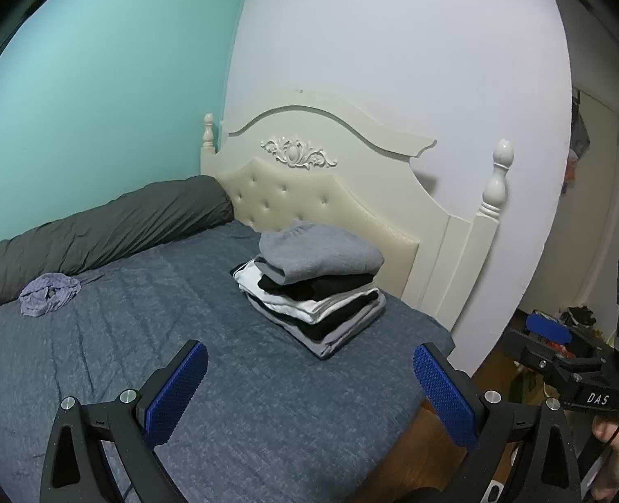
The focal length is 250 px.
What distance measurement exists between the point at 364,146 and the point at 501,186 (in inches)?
16.62

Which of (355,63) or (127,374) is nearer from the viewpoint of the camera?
(127,374)

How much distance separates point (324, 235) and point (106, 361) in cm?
66.1

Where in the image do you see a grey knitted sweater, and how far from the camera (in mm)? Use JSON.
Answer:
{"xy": [317, 254], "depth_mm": 502}

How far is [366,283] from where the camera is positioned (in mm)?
602

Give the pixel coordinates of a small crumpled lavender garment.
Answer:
(49, 299)

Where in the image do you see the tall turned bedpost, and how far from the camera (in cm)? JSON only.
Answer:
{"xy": [497, 180], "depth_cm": 48.6}

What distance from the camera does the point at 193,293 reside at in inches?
29.58

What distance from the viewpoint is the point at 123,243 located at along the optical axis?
0.827 metres

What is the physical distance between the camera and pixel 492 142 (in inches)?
20.82

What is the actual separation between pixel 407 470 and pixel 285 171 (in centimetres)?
128.8

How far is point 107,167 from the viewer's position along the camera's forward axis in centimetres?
90.9

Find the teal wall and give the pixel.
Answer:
[96,103]

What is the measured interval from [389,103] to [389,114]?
0.041 metres

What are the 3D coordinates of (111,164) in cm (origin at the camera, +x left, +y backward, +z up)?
(100.7, -91.8, 46.3)

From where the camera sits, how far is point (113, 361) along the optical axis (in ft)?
1.450

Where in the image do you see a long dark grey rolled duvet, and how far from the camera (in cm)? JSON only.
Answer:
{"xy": [104, 234], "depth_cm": 77.4}

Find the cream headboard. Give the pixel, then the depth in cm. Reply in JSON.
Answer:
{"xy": [337, 205], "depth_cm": 82.8}

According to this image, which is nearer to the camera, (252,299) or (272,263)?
(272,263)

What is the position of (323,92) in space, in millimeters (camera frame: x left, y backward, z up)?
(-47, -725, 542)

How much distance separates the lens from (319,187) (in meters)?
0.856

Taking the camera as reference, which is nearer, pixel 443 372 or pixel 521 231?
pixel 443 372

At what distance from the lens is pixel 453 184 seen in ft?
2.154
